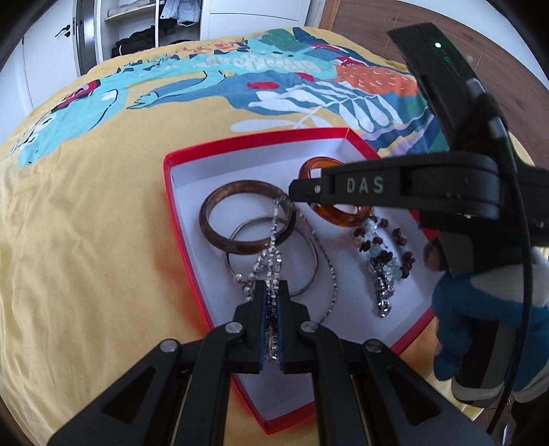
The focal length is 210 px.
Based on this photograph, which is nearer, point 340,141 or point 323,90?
point 340,141

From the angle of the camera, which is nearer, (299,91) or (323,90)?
(299,91)

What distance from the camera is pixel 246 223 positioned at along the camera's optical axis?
0.166 metres

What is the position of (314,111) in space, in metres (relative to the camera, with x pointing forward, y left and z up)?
(0.289, -0.068, 0.188)

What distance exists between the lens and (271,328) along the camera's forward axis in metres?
0.098

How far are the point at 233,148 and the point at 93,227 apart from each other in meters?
0.154

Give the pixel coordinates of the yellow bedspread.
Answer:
[85, 223]

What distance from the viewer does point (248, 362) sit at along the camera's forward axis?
6.1 cm

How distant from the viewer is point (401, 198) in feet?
0.188

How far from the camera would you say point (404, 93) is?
0.357 meters

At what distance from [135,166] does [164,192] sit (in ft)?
0.204

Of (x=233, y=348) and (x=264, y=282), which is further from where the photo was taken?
(x=264, y=282)

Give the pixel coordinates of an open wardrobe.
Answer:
(137, 31)

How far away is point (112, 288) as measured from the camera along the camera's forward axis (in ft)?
0.402

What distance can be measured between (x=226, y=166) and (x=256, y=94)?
0.203m

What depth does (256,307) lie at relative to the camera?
89mm

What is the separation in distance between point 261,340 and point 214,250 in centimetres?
9.5

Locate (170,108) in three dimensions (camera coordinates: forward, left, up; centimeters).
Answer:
(25.2, 15.4, 18.6)

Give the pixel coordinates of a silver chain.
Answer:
(270, 247)

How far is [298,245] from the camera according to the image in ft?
0.549
